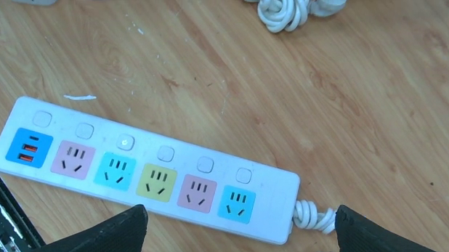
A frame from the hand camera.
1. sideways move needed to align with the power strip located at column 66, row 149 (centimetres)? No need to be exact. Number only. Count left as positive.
18
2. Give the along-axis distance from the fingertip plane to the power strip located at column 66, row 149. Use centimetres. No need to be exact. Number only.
13
